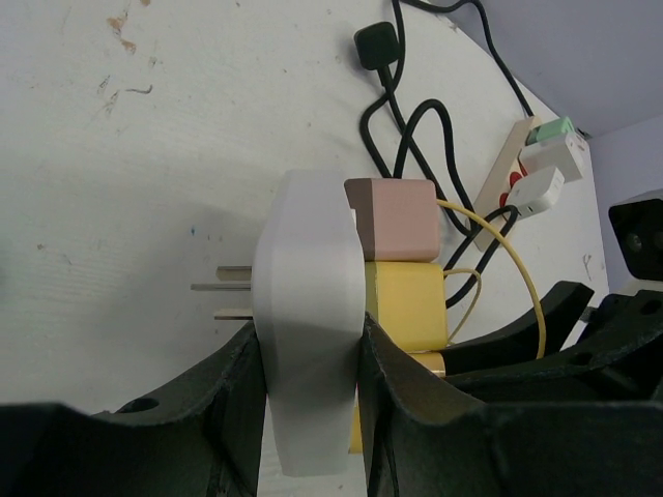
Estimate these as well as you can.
dist the white socket block @ [309, 311] to pixel [555, 97]? Round it. Reply in plain English.
Going straight from the white socket block @ [309, 311] to pixel [555, 97] covers 30 in.
What's the depth to the white socket block @ [309, 311]? Round it. Reply in plain English.
Seen from the camera, the white socket block @ [309, 311] lies at a depth of 4 in.
Pixel [440, 129] and pixel [66, 386]: which is further from the camera? Reply in plain English.
Of the pair pixel [440, 129] and pixel [66, 386], the one farther out is pixel [440, 129].
nearer the camera? pixel [555, 97] or pixel [480, 247]
Reply in plain English.
Comparing pixel [555, 97] with pixel [480, 247], the nearer to the camera is pixel [480, 247].
